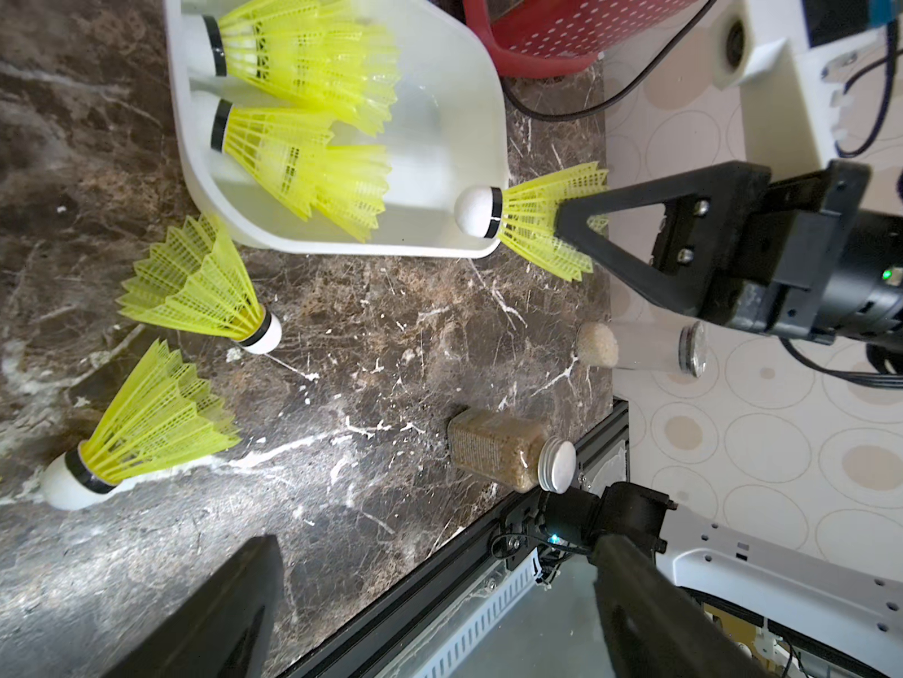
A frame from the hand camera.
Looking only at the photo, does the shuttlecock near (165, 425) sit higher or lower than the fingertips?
higher
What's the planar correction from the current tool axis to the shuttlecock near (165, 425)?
12.7 centimetres to the left, then 2.6 centimetres down
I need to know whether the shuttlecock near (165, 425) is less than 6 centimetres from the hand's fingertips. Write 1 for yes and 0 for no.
0
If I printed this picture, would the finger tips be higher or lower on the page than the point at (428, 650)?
higher
